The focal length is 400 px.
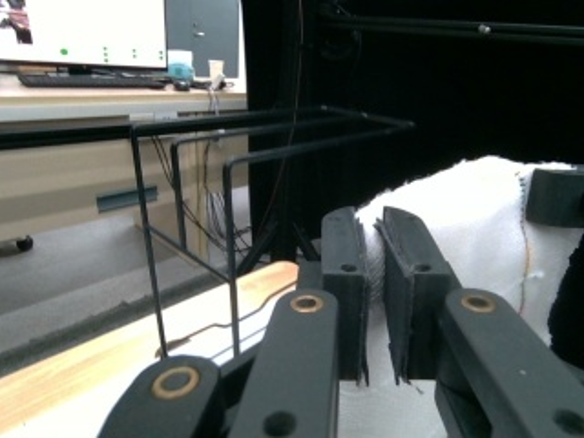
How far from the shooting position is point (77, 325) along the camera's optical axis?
1422 mm

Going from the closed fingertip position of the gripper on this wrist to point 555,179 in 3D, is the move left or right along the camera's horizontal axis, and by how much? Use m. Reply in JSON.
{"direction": "right", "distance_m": 0.086}

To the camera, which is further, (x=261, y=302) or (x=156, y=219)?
(x=156, y=219)

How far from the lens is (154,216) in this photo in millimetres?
1936

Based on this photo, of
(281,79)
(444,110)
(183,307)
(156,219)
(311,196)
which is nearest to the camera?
(183,307)

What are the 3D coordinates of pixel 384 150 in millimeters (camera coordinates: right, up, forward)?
(324, 239, 1359)

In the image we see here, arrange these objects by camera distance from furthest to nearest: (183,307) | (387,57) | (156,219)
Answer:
(156,219)
(387,57)
(183,307)

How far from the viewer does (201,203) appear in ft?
5.556

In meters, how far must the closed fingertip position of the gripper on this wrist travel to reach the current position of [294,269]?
0.543

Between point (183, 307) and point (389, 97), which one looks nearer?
point (183, 307)

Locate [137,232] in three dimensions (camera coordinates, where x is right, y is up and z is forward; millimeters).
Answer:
(-770, -69, 2076)

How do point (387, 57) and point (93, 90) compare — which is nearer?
point (387, 57)

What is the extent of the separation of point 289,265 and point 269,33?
37.22 inches

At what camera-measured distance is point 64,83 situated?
4.536ft

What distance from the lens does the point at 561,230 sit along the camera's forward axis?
0.539ft

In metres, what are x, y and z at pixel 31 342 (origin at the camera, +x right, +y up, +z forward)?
(-0.826, -0.394, 1.341)

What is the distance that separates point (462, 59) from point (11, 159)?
1332mm

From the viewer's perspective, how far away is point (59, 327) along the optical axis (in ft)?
4.631

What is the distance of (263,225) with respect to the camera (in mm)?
1593

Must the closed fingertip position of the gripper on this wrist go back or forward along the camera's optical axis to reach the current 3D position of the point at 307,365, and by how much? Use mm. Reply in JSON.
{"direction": "back", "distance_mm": 57}

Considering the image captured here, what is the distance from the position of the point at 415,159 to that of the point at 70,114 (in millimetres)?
1067

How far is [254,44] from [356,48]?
0.344m

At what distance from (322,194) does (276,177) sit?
18.7cm

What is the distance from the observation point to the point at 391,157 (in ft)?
4.409

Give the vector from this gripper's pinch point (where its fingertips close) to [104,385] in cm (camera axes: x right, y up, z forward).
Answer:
(-20.0, -15.5, 28.9)

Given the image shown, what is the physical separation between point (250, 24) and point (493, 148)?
842mm

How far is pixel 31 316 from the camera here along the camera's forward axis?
1.456 metres
